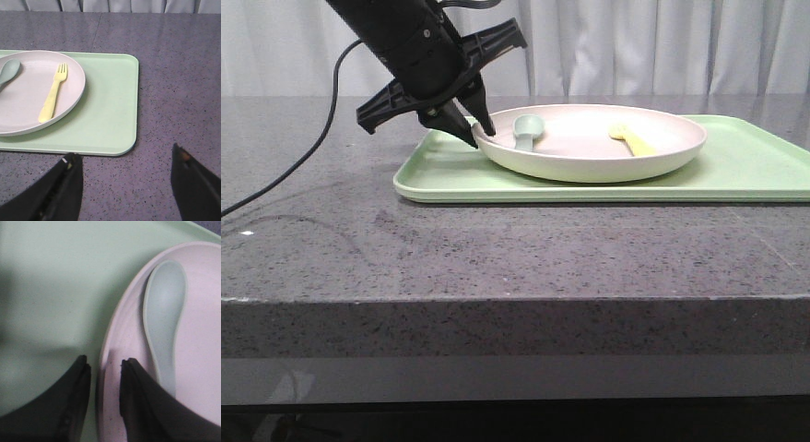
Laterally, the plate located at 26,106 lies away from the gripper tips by 17 centimetres to the left.
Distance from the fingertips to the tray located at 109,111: 28 centimetres.
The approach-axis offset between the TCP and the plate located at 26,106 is 28 centimetres.
